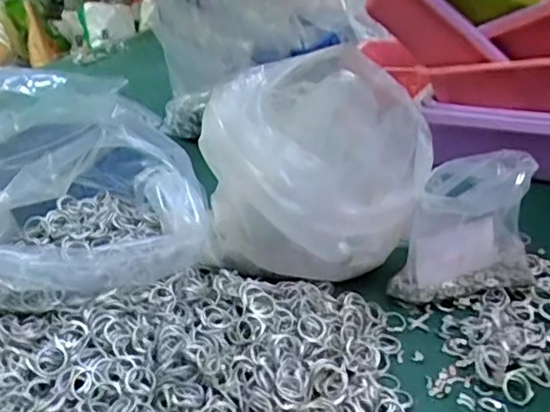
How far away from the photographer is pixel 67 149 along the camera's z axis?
22.00 inches

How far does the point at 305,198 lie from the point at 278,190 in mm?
22

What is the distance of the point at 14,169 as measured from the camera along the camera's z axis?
513mm

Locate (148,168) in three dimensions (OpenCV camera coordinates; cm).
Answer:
(-12.0, -3.5, 56.0)

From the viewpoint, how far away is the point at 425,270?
1.696 feet

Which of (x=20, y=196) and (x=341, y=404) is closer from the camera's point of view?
(x=341, y=404)

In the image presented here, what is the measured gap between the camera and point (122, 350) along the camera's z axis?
1.385 feet

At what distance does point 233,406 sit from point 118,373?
0.266 feet

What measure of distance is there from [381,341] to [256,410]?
0.445 ft

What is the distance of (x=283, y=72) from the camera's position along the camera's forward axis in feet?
1.806

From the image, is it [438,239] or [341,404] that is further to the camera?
[438,239]

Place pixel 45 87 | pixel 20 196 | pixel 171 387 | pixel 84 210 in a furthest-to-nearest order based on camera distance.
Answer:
pixel 45 87 → pixel 84 210 → pixel 20 196 → pixel 171 387

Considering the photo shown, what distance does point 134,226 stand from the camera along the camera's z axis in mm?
525

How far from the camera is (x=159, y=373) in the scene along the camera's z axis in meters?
0.402

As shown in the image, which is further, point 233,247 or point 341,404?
point 233,247

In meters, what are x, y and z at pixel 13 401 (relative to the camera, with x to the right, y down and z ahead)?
(-0.167, 0.125, 0.376)

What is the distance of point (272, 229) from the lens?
479mm

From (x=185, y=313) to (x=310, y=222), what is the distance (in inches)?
4.92

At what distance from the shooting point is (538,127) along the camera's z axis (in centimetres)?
63.3

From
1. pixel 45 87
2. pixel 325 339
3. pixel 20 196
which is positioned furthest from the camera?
pixel 45 87

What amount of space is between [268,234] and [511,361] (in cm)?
21.1

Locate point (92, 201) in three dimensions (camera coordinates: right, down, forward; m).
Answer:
(-0.176, -0.004, 0.570)

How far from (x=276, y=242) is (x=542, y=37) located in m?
0.291
